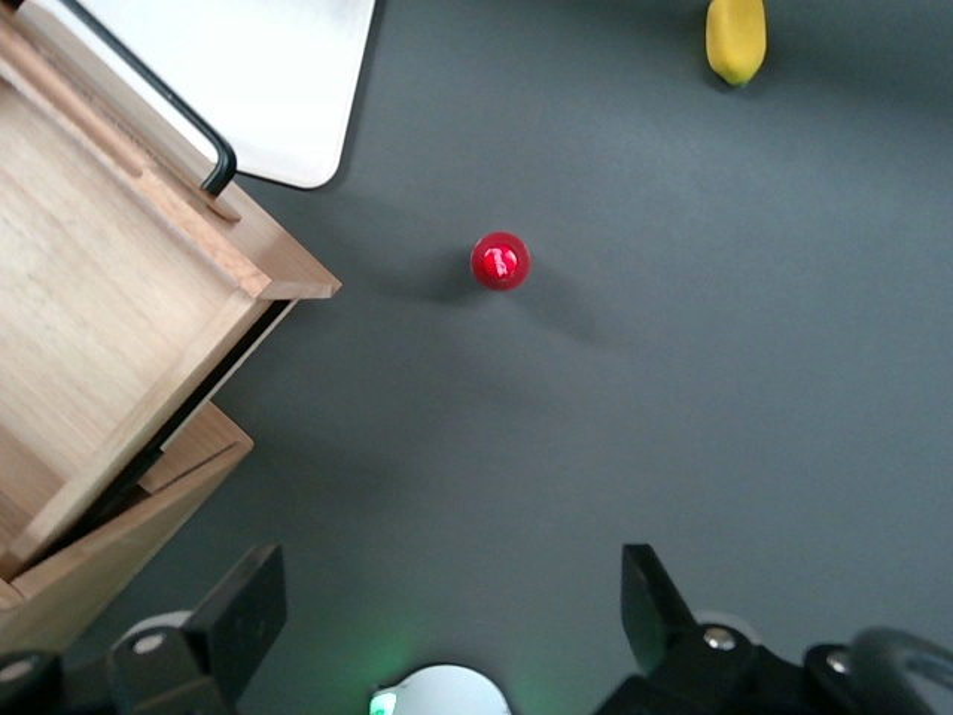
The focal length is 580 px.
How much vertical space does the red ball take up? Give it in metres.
Its top is 0.187 m up.
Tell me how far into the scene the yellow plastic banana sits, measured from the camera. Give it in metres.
That's 0.530 m.
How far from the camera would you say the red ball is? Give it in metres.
Roughly 0.434 m from the viewpoint.
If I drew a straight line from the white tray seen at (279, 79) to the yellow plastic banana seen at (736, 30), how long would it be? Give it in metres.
The distance is about 0.452 m.
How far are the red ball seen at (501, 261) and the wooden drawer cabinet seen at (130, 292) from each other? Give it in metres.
Best guess: 0.275 m.
